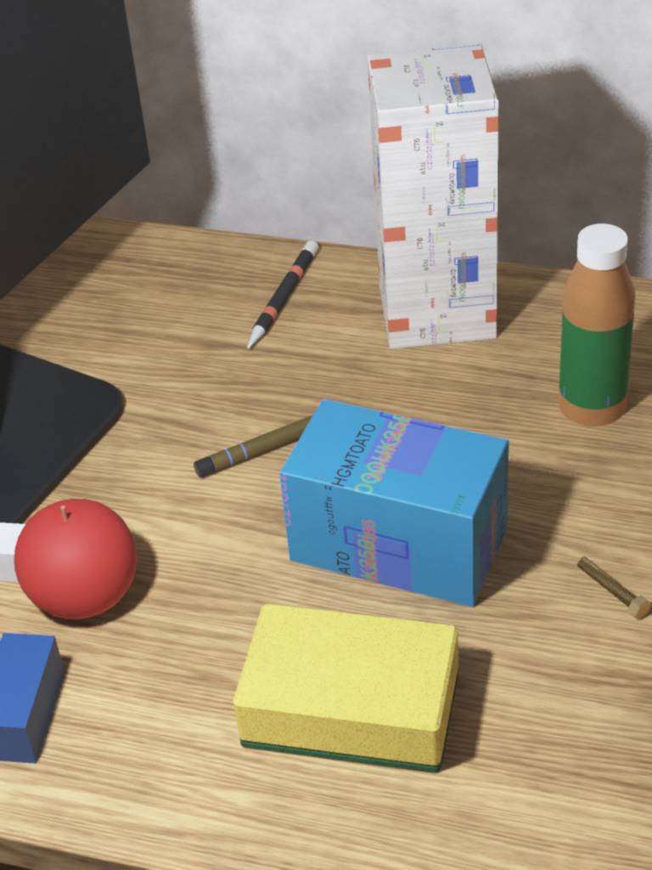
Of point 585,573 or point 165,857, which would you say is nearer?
point 165,857

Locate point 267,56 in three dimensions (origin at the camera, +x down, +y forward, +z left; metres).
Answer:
(-0.304, 1.312, 0.047)

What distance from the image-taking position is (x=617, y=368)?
3.430 ft

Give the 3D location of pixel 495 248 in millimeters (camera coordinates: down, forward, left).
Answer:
(-125, 1093, -113)

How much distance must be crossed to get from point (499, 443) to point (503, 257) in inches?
17.95

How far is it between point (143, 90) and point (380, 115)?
1.337ft

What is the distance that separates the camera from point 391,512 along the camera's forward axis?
0.939 m

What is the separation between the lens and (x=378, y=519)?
37.31 inches

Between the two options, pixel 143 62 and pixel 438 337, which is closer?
pixel 438 337

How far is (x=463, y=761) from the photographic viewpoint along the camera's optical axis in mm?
889

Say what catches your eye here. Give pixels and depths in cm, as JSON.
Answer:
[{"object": "sponge", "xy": [348, 687], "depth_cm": 88.0}, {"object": "box", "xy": [396, 500], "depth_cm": 93.1}]

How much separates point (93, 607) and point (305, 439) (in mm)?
159

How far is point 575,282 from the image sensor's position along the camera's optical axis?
1.015 m

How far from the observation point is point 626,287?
3.317 feet

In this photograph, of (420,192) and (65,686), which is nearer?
(65,686)

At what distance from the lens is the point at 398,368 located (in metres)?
1.131

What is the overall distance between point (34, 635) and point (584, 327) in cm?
38.6

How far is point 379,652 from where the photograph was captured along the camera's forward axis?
89.7 centimetres
